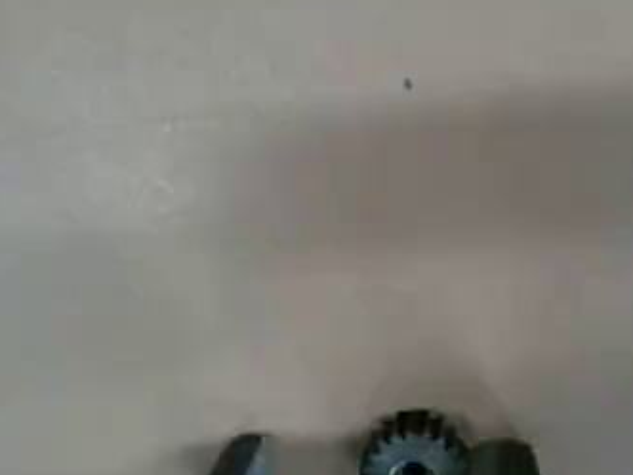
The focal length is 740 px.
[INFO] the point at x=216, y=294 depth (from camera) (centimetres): 15.7
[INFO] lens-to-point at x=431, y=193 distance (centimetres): 14.7
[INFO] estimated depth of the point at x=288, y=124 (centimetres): 15.0
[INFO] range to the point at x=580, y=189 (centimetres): 14.2
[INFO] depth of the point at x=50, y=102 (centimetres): 15.7
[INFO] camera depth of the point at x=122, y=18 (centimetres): 15.3
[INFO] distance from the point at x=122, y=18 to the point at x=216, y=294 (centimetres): 5.8
